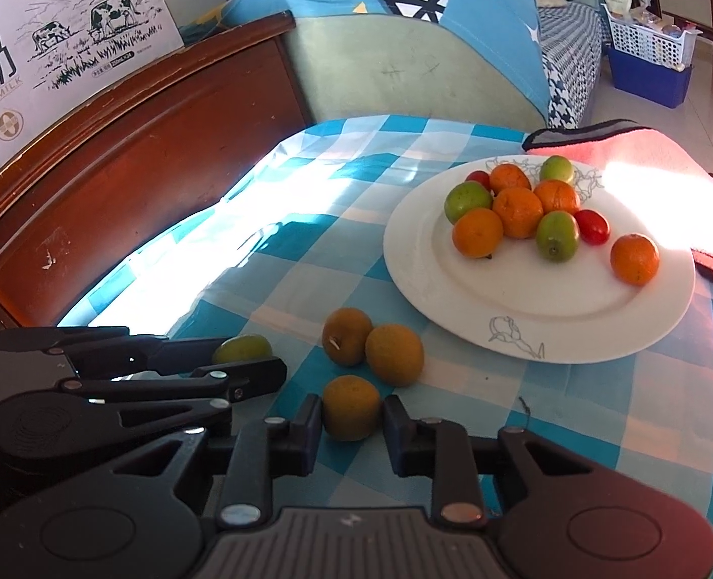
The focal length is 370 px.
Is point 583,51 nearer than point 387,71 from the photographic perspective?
No

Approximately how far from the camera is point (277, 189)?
38.5 cm

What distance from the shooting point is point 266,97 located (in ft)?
1.400

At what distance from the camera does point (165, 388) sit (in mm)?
122

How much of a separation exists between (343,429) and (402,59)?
1.321ft

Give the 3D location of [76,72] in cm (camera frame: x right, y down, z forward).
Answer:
(-28.6, -23.4, 25.9)

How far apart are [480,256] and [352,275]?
0.274 ft

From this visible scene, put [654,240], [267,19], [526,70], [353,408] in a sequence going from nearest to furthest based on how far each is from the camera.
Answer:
1. [353,408]
2. [654,240]
3. [526,70]
4. [267,19]

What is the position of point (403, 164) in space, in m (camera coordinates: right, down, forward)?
(0.046, -0.123, 0.351)

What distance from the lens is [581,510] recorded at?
4.9 cm

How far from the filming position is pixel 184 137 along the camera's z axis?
0.353 metres

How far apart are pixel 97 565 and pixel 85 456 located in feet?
0.184

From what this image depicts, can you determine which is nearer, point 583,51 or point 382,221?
point 382,221

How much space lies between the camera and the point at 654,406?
0.130m

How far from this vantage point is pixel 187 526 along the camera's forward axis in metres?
0.047

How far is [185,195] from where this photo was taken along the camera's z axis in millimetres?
376

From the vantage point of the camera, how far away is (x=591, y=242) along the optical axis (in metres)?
0.201

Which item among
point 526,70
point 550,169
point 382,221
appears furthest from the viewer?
point 526,70

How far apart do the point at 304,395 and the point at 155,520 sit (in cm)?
14.6

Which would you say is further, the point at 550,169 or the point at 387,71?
the point at 387,71

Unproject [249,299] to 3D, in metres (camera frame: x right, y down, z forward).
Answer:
(-0.076, 0.006, 0.258)

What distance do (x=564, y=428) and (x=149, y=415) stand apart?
0.165m

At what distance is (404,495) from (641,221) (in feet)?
0.753
